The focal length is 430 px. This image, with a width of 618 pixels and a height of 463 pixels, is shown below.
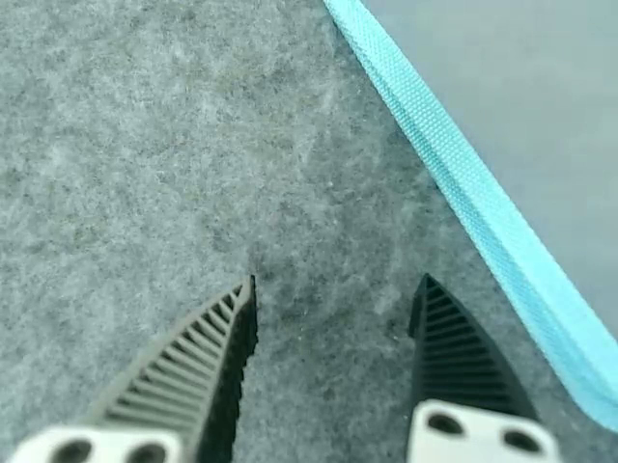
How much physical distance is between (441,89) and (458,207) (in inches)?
1.68

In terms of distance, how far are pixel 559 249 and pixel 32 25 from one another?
0.217 metres

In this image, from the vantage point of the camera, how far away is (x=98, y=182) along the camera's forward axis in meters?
0.162

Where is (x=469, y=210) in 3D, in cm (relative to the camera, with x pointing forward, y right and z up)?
(14.7, 5.5, 0.8)

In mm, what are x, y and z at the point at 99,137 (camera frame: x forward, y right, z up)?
(165, -78, 37)

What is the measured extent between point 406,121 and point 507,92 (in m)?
0.037

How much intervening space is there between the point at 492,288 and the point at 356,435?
0.211 ft

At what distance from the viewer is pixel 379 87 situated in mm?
159

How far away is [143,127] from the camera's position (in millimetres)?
165

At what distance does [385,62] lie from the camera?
157mm

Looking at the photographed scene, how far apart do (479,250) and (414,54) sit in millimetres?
73

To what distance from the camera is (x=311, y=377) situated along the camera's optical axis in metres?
0.143

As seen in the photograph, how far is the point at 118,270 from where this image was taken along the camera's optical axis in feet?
0.509

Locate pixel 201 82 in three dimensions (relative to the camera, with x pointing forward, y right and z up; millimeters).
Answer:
(166, -40, 58)

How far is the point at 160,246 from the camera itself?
0.510ft

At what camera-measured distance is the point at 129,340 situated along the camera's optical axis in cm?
15.0

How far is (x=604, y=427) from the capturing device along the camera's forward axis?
13.1 centimetres

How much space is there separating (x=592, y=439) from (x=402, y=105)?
0.120 metres
